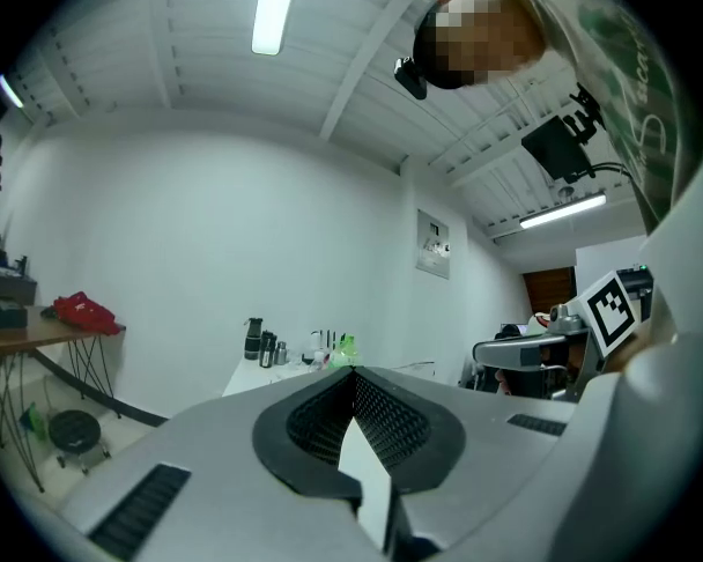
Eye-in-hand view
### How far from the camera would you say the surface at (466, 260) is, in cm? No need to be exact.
Approximately 175 cm

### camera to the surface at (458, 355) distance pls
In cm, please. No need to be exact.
Approximately 156 cm

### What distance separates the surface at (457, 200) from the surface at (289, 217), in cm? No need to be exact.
Approximately 194 cm

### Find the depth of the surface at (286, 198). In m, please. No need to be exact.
Approximately 1.25 m

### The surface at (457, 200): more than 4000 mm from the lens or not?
No

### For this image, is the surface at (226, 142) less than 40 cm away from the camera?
No

